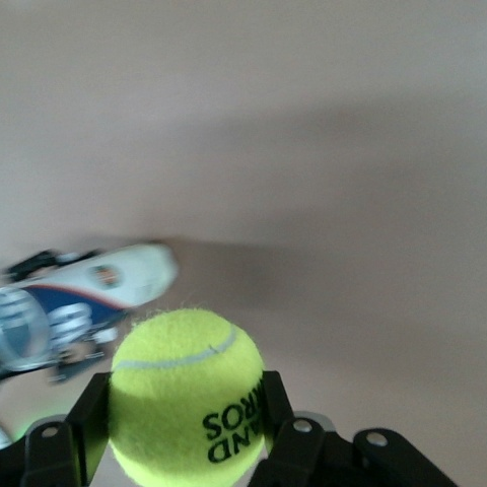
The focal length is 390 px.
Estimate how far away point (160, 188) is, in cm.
46.6
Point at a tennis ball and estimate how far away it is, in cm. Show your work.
Pixel: (186, 398)
Opposite edges: (110, 398), (262, 398)
Apparent size = 262 − 110 = 152 px
Real size ≈ 5.4 cm
Depth = focal length × real size ÷ apparent size = 390 × 5.4 ÷ 152 = 13.9 cm
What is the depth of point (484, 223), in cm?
31.4
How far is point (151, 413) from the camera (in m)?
0.127
